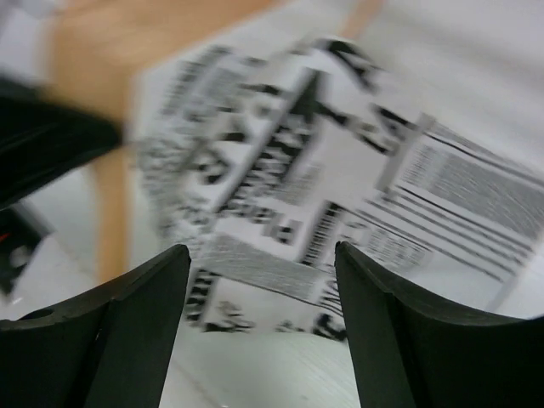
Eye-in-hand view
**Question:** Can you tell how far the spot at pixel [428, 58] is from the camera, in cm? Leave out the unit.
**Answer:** 33.3

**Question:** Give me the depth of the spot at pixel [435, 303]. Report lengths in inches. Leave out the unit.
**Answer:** 3.1

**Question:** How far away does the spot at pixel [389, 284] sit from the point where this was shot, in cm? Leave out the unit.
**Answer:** 9.4

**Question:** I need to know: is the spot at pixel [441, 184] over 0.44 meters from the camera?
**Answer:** no

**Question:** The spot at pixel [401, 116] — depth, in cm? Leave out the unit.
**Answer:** 33.4

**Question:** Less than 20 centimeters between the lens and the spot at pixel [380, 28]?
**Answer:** no

